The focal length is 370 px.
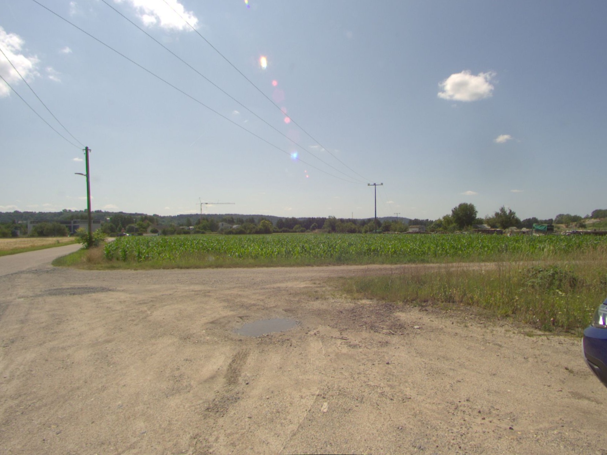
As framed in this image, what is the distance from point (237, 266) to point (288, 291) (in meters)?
6.12

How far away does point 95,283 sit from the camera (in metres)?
11.3

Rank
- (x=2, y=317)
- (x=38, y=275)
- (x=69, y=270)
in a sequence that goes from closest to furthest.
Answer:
(x=2, y=317)
(x=38, y=275)
(x=69, y=270)

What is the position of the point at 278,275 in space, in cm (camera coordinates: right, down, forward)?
(-84, 158, 1268)

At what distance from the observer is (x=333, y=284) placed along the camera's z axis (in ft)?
34.7

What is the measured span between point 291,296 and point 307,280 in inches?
118

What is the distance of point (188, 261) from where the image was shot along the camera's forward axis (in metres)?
15.6

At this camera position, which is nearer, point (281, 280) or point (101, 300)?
point (101, 300)

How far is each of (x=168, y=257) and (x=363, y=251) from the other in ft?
31.3

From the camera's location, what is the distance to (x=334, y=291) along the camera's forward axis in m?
9.41

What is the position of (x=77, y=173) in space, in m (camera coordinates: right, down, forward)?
(-18.58, -4.25, 32.04)

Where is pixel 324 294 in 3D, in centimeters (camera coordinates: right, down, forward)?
(51, 156, 888)

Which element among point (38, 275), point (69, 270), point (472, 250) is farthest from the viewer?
point (472, 250)

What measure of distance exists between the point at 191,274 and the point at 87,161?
24.5 metres

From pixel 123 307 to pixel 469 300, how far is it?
6.89 m

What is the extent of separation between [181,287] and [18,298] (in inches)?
139

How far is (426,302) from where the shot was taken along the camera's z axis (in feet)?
24.3

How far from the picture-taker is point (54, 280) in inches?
482

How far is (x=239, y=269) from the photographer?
576 inches

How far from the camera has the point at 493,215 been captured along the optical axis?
74.9m

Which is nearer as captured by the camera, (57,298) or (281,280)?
(57,298)

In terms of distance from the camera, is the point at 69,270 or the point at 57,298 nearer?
the point at 57,298

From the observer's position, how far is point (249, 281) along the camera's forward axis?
1150cm
